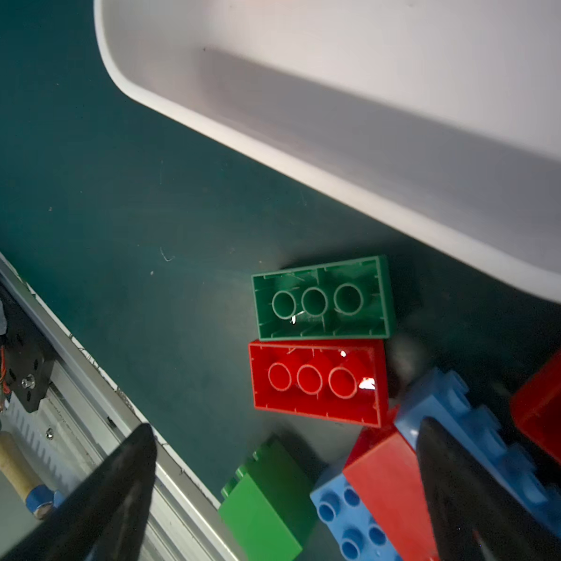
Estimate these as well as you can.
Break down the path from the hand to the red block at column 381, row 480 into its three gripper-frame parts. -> 1.6 inches to the right, 1.6 inches down, 0.5 inches forward
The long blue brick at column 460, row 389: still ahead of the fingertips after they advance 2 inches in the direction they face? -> no
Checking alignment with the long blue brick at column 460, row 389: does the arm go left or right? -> right
